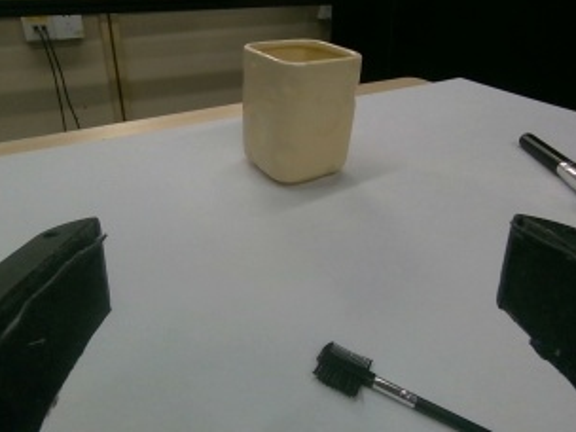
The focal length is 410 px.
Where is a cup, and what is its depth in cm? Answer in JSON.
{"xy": [302, 71], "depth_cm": 30.9}
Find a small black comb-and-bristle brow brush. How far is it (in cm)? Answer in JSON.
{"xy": [343, 372], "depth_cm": 20.3}
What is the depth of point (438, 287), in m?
0.263
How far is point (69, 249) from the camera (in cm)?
7.7
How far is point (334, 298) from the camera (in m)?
0.252
